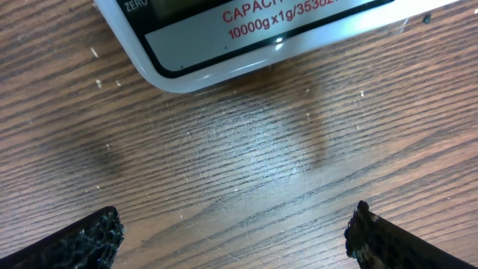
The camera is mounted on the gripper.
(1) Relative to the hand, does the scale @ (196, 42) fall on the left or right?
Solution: left
